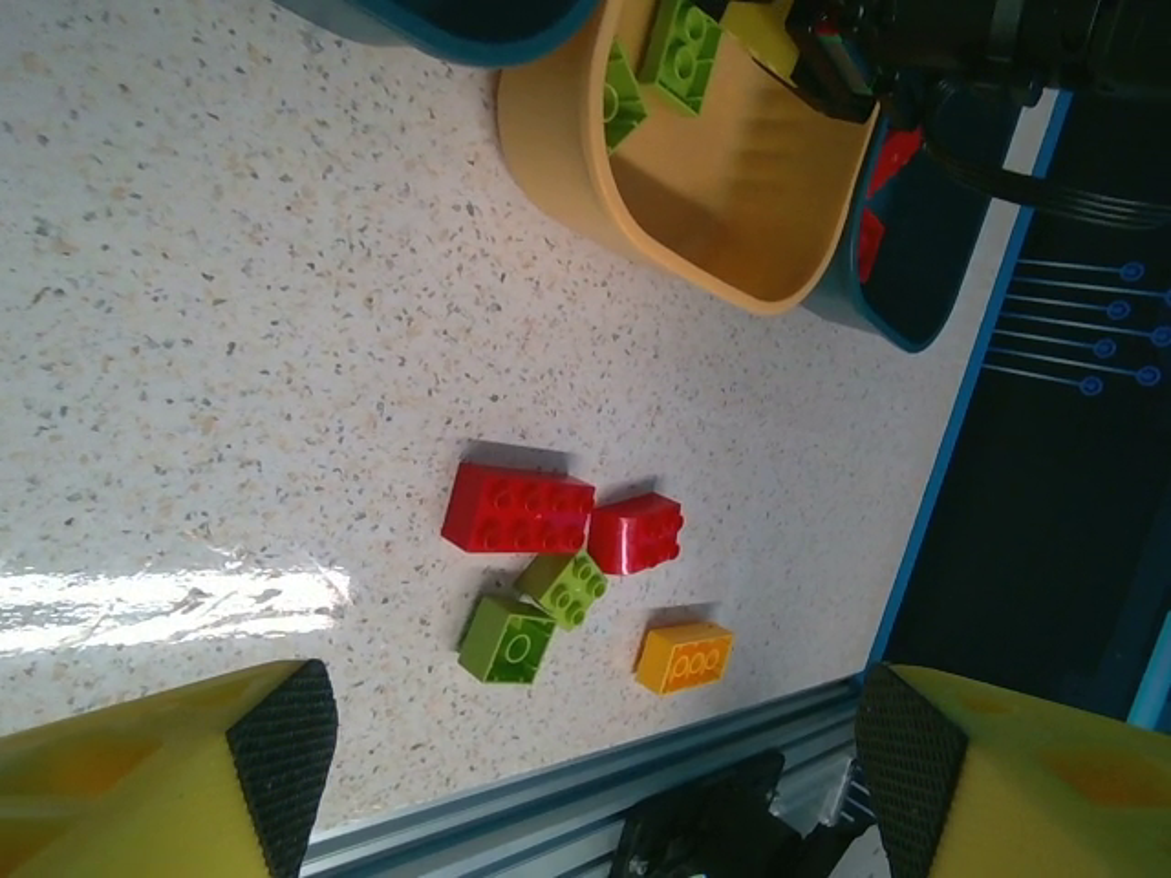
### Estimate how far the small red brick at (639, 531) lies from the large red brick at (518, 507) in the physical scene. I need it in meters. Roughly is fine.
0.08 meters

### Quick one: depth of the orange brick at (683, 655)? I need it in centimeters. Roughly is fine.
41 centimeters

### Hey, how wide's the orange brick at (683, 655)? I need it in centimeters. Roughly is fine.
4 centimeters

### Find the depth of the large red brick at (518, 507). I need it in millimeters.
290 millimeters

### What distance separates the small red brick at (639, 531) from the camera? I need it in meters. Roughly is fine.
0.35 meters

